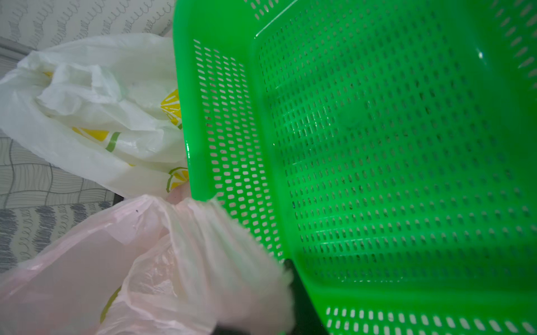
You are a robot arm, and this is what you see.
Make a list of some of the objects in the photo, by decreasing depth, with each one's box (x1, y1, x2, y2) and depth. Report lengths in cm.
white plastic bag: [0, 34, 188, 198]; 21.0 cm
green plastic basket: [174, 0, 537, 335]; 17.0 cm

